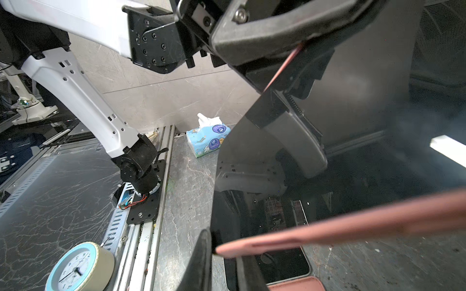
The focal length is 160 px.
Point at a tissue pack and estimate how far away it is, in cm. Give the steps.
Position in the image: (206, 137)
Edges: (189, 145), (229, 128)
Span in pixels = sqrt((229 - 189)^2 + (145 - 128)^2) = 43 px
True span: about 14.0 cm
Distance from the camera = focal length * true span / span in pixels = 160 * 14.0 / 43 = 52.1 cm
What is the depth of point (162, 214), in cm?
40.2
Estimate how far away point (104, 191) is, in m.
0.47
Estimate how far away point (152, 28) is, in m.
0.18
